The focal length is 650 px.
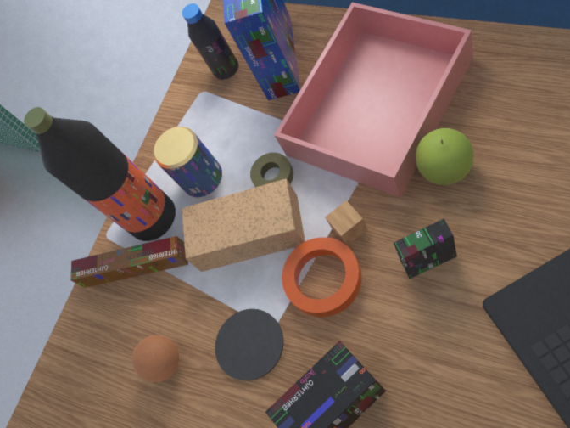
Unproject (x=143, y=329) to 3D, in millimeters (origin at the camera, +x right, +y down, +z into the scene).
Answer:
(-219, 178, 1003)

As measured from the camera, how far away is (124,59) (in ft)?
8.189

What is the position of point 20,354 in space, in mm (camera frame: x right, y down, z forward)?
(-848, 450, 2084)

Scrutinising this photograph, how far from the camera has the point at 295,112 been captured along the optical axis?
101.4 centimetres

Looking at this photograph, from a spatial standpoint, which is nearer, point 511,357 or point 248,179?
point 511,357

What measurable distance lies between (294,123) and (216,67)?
20.5cm

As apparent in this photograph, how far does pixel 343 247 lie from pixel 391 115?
0.239m

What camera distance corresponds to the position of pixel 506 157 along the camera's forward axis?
941 millimetres

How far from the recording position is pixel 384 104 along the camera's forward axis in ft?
3.394

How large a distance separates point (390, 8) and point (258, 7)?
0.378m

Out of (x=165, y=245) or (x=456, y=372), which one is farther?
(x=165, y=245)

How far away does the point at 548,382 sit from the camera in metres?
0.791

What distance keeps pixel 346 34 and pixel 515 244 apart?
0.440 m

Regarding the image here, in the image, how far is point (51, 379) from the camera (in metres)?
1.015

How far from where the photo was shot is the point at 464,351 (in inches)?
33.35

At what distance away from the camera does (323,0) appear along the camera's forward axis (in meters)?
1.262
